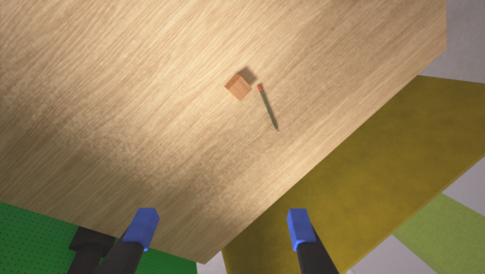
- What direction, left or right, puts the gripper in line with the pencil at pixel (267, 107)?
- right
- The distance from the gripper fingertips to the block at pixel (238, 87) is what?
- 0.295 m
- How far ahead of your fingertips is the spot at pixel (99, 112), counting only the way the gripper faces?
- 0.238 m
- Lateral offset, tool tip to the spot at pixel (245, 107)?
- 0.016 m right
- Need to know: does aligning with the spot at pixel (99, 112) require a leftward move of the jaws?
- yep
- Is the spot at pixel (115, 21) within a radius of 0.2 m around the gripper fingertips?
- nope
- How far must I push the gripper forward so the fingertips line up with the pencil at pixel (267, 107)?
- 0.336 m
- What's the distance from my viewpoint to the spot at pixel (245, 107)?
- 0.422 m
